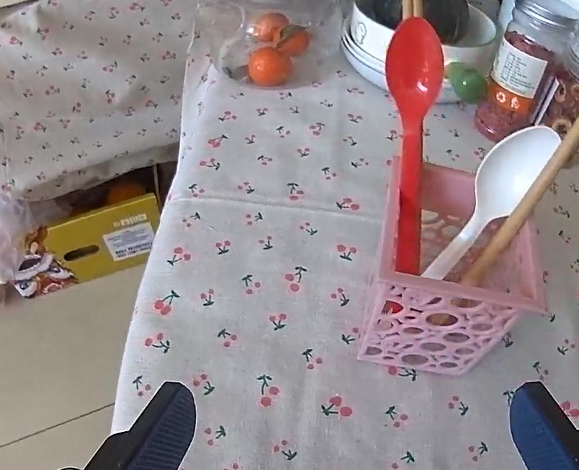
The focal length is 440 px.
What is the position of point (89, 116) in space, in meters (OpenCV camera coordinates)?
(-0.262, -0.155, 0.519)

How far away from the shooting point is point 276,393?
0.244 metres

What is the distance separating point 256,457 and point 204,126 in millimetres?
281

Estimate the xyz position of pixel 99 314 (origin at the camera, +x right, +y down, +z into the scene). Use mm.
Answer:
(-293, 115, 621)

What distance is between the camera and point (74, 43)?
455 mm

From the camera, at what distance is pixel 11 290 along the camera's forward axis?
638 millimetres

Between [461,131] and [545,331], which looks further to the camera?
[461,131]

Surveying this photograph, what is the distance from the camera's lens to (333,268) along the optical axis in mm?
297

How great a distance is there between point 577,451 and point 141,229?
0.616 meters

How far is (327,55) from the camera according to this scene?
1.514ft

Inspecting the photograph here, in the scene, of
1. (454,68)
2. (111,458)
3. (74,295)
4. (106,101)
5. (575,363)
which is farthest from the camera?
(74,295)

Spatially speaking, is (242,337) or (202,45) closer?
(242,337)

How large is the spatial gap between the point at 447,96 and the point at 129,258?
499mm

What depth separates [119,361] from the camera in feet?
1.896

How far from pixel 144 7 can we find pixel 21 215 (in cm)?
29.1

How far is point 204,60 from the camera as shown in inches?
18.39

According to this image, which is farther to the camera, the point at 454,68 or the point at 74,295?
the point at 74,295

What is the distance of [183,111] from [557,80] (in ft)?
1.264

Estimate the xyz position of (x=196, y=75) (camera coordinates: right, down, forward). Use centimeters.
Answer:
(-10.9, -18.1, 47.4)

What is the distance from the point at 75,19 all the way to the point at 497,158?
491 mm

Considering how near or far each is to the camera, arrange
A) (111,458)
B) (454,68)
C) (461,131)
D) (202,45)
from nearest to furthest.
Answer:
(111,458)
(454,68)
(461,131)
(202,45)

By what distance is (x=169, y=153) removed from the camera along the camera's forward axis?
2.005 feet

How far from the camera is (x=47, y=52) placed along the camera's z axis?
440mm
